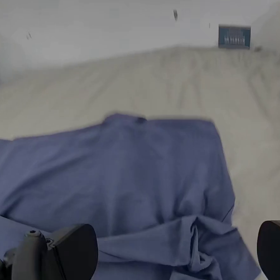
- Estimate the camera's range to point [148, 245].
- 18.2 centimetres
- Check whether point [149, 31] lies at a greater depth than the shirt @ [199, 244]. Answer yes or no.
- yes
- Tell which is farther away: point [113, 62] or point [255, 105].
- point [113, 62]
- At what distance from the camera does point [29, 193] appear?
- 30.5 centimetres
